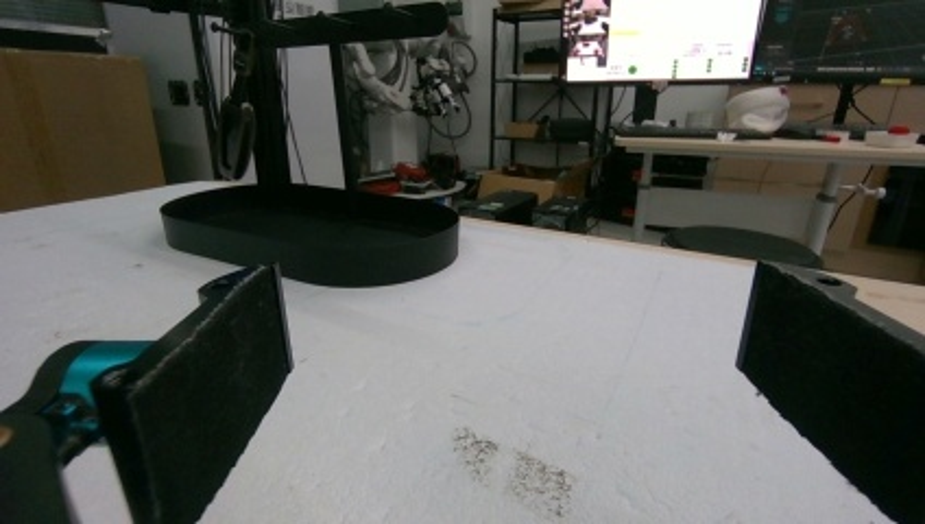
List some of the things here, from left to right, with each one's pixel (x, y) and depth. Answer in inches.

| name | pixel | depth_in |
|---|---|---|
| cardboard box | [73, 127] | 51.1 |
| cardboard box | [513, 129] | 117.7 |
| cardboard box | [529, 68] | 120.1 |
| white desk | [542, 374] | 9.3 |
| cardboard box | [546, 184] | 97.0 |
| computer monitor | [638, 42] | 60.9 |
| black round stool | [707, 239] | 43.5 |
| white helmet | [766, 110] | 57.9 |
| white desk | [834, 158] | 45.3 |
| computer monitor | [838, 42] | 55.2 |

